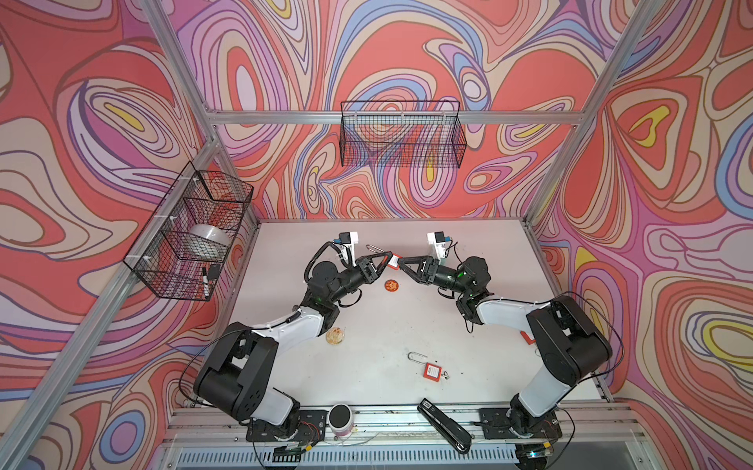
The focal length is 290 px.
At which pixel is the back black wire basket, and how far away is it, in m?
(419, 134), 1.004 m
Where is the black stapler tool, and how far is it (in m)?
(459, 438), 0.676 m
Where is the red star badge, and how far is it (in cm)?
(391, 285), 102.3 cm
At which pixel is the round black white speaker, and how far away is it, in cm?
(340, 415), 71.4 cm
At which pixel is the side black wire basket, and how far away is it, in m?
(178, 254), 0.750 m
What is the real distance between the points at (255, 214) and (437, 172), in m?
0.777
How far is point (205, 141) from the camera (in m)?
0.934
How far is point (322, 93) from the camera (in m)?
0.895
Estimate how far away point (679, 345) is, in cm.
64.4
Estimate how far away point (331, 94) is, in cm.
90.1
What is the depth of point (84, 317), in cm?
53.8
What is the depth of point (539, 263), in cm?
111.0
